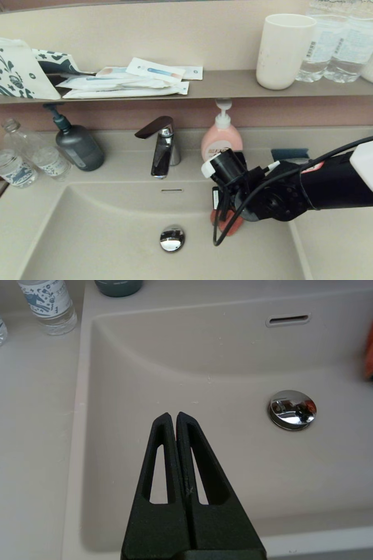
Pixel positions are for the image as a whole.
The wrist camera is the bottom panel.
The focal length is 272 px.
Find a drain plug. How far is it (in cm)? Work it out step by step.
Pixel: (292, 410)
Edge pixels: (269, 403), (315, 416)
Span in the image = sqrt((315 - 269)^2 + (416 - 403)^2) = 48 px
Real span: about 5.6 cm
Depth = focal length * real span / span in the image = 272 * 5.6 / 48 = 31.7 cm
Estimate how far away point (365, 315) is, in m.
0.33
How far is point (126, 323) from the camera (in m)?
0.34
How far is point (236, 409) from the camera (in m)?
0.36
